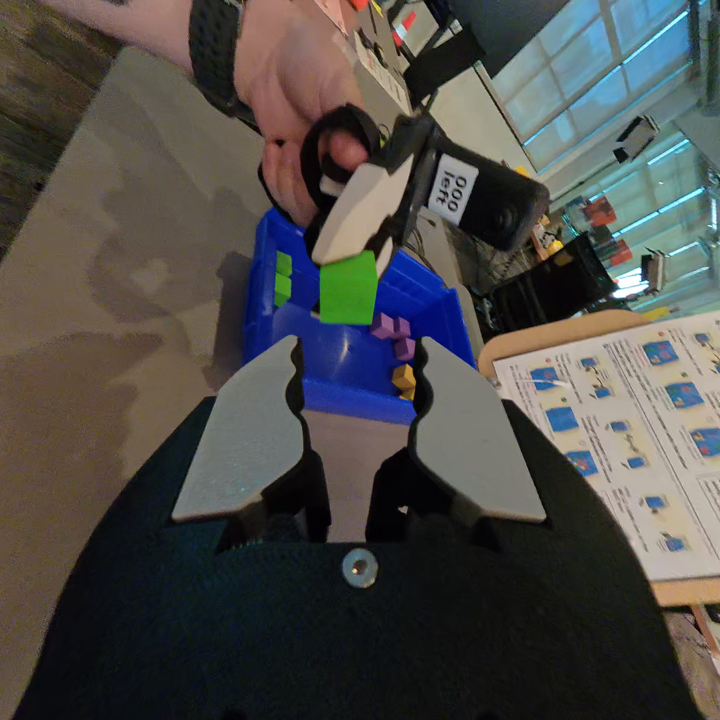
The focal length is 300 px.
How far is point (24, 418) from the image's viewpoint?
18.8 centimetres

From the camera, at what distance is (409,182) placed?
0.620 ft

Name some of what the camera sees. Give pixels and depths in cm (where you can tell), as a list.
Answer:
- counter [117,311]: 24.4 cm
- blue plastic bin [350,401]

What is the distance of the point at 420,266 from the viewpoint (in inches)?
16.61

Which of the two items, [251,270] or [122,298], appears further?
[251,270]

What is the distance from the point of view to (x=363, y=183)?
0.456 ft

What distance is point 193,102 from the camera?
38.4 cm

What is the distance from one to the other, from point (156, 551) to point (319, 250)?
11.4 centimetres

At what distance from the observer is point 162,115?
344 mm

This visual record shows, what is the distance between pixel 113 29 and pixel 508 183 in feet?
0.934

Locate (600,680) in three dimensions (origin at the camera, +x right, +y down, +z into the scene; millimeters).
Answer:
(31, 42, 39)

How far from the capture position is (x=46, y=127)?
0.932 m

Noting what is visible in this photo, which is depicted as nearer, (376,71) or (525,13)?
(376,71)

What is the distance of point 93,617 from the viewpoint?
4.7cm

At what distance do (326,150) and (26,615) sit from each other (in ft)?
0.977

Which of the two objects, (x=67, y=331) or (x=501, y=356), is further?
(x=501, y=356)

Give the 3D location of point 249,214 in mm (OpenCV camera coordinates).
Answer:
(-139, -182, 379)

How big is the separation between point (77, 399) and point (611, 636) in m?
0.284
